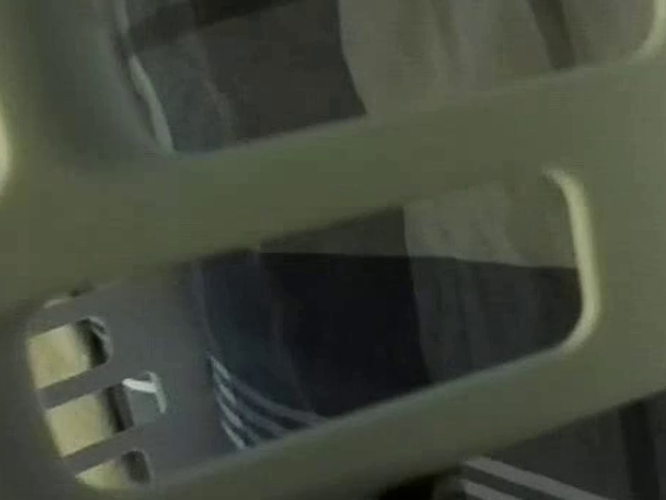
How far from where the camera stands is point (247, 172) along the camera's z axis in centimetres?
12.4

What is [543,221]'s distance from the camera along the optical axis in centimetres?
25.6

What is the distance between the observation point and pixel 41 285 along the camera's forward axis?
0.12 metres

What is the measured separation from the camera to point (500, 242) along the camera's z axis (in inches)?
10.75

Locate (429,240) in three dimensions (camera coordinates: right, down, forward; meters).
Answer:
(0.028, -0.003, 0.302)

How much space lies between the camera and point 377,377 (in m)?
0.35

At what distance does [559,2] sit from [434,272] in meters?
0.10

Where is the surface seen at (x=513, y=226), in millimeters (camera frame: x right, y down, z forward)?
(46, -6, 266)

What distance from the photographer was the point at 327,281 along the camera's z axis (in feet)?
1.17

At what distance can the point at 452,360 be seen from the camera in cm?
31.0

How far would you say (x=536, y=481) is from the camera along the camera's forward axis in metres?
0.29

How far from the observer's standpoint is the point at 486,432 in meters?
0.13

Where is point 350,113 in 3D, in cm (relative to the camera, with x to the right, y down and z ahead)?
(0.6, -3.9, 31.0)
